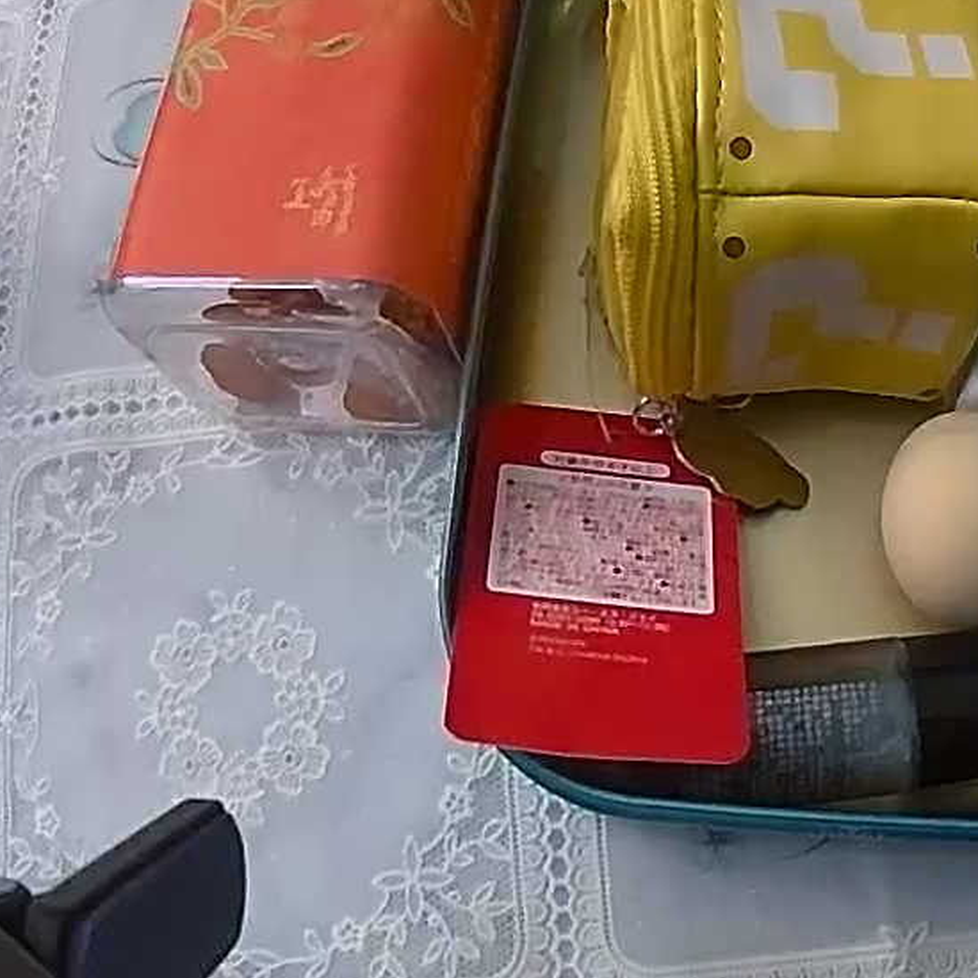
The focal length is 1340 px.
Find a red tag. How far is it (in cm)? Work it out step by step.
Position in the image: (599, 601)
Edges: (459, 572), (737, 597)
Size in pixels = √((737 − 459)² + (597 − 572)²) = 279 px
Real size ≈ 5.0 cm
Distance = focal length × real size ÷ size in pixels = 1340 × 5.0 ÷ 279 = 24.0 cm
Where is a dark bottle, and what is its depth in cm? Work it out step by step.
Position in the image: (882, 717)
Edges: (804, 650), (821, 802)
Size in pixels = √((821 − 804)² + (802 − 650)²) = 153 px
Real size ≈ 2.6 cm
Distance = focal length × real size ÷ size in pixels = 1340 × 2.6 ÷ 153 = 22.8 cm
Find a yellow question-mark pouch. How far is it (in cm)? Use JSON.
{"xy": [806, 180], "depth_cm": 20.6}
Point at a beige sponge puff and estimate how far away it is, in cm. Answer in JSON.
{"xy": [955, 508], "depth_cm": 22.5}
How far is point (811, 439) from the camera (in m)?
0.263
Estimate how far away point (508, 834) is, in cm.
24.8
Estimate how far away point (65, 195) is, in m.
0.303
